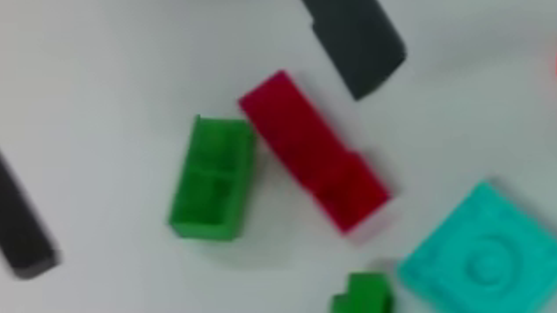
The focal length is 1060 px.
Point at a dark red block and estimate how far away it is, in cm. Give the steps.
Location: (315, 148)
Opposite edges: (290, 171), (335, 132)
Apparent size = sqrt((335 - 290)^2 + (171 - 132)^2) = 60 px
Physical size: about 1.6 cm
Depth = focal length * physical size / apparent size = 1060 * 1.6 / 60 = 28.3 cm
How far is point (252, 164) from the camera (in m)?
0.289
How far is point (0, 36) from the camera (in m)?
0.325
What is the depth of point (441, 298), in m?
0.260
